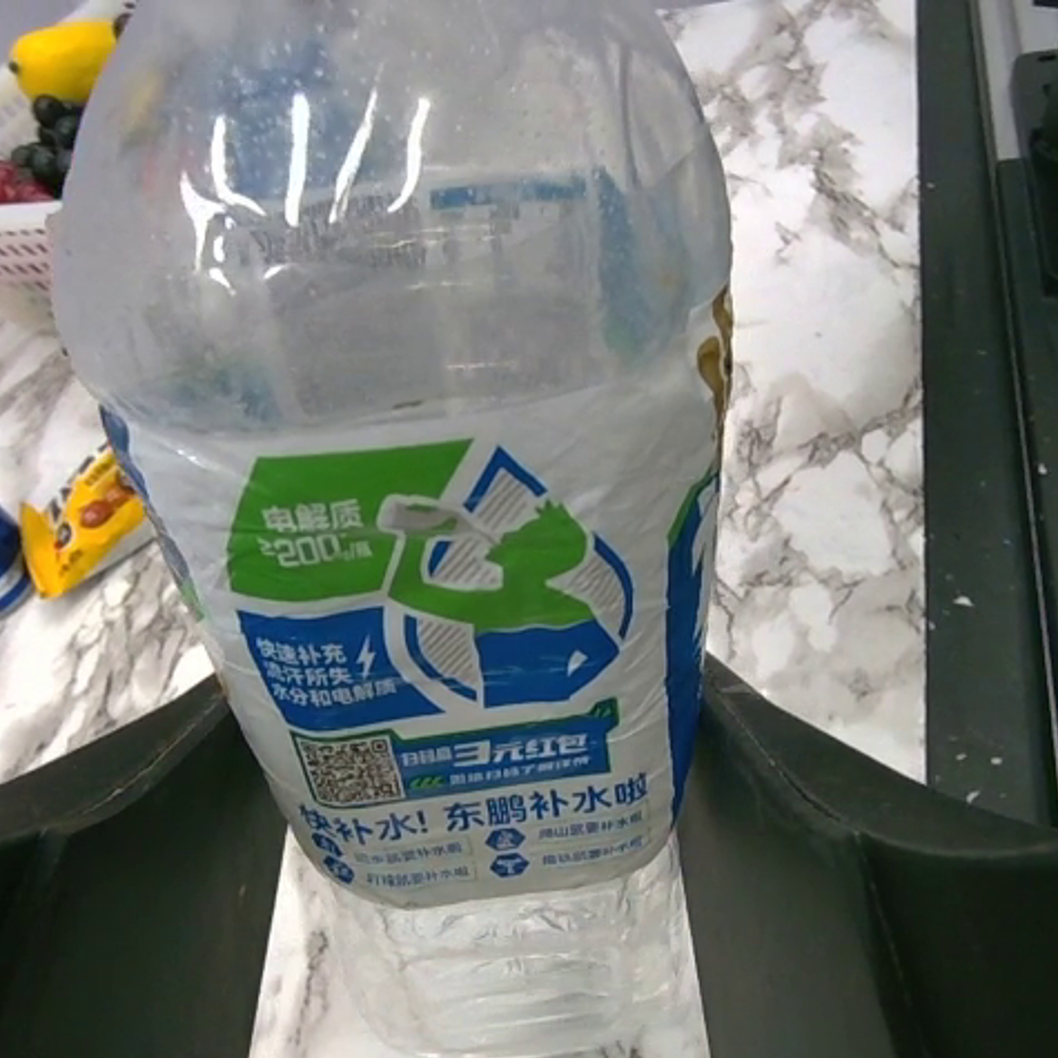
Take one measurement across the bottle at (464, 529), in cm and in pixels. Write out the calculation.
Actual size ≈ 5.3 cm
Edge pixels: (157, 529), (713, 529)
Size in the image = 713 - 157 = 556 px
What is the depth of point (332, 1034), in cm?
24.9
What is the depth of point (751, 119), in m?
0.51
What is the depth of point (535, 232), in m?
0.07
